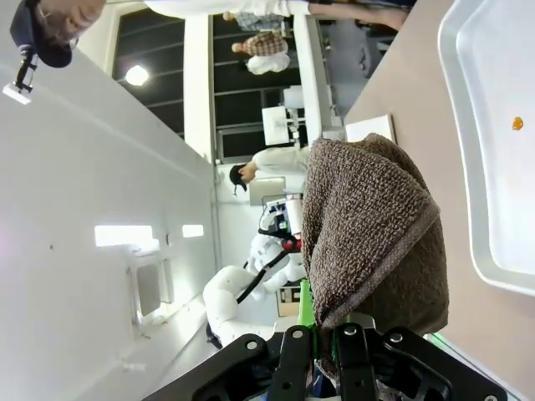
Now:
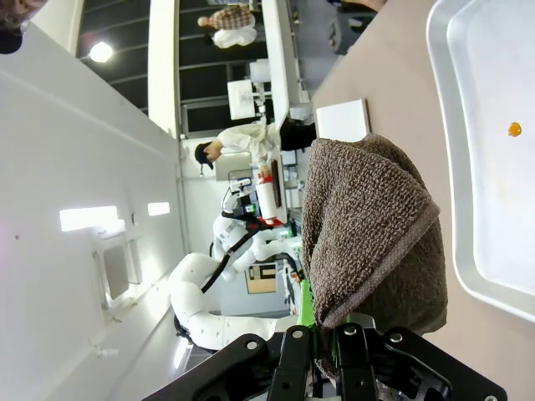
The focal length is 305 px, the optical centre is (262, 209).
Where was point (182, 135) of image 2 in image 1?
[217, 160]
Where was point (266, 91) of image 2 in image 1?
[299, 117]
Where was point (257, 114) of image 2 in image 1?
[290, 139]
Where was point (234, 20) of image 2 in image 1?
[267, 46]
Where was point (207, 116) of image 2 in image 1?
[242, 142]
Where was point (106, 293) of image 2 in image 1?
[137, 309]
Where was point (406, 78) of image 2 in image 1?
[425, 90]
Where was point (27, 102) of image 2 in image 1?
[66, 119]
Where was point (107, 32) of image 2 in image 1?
[143, 56]
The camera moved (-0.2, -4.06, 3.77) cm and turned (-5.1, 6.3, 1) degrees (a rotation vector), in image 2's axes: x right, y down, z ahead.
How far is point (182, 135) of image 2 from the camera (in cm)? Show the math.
In image 1: (217, 160)
Lens distortion: small
With the camera's turn undone = (217, 160) rotated by (5.1, -6.3, -1) degrees = (180, 131)
Parallax in y = 131 - 135 = -4 px, too small to triangulate
Depth by eye ≈ 623.1 cm
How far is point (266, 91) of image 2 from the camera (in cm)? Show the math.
In image 1: (299, 117)
Lens distortion: too large to triangulate
Depth by eye ≈ 511.5 cm
